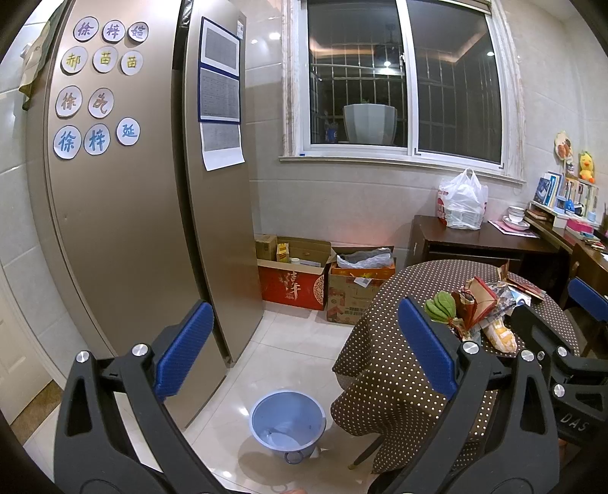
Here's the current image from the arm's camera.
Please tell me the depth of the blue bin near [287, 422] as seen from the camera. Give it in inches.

27.9in

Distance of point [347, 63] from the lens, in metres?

1.226m

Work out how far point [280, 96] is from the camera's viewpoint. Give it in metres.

1.276m

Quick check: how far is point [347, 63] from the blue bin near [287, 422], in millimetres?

1972mm

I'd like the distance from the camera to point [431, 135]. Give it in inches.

47.4in

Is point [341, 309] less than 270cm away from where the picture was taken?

Yes

